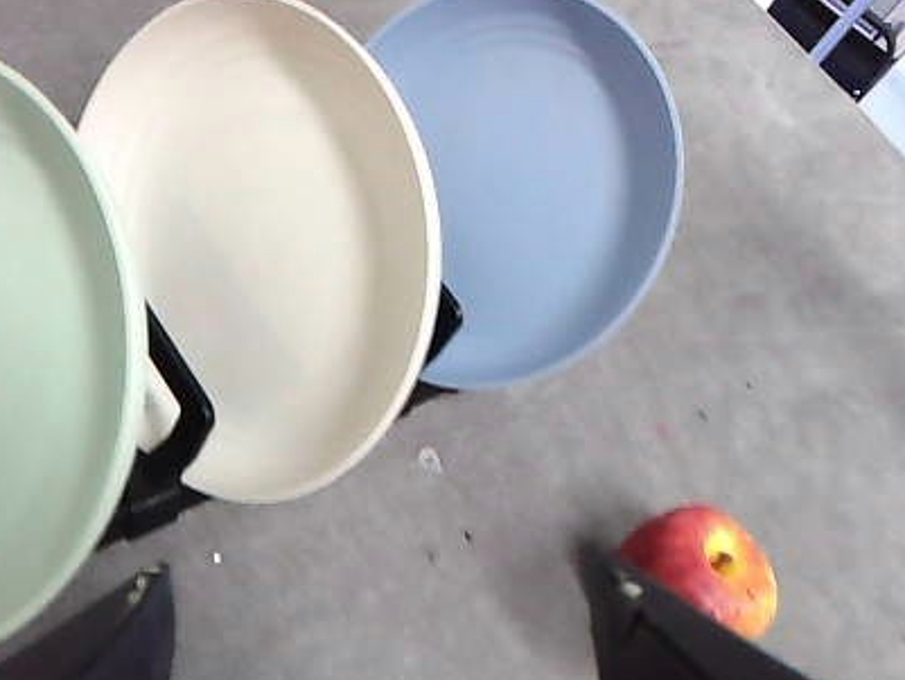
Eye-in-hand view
Prompt: To set a cup down as far from the apple as possible, which side of the image should it go on, right or left?
Response: left

Prompt: If someone looks at this photo as it is, which side, left or right, should they search for the apple?
Response: right

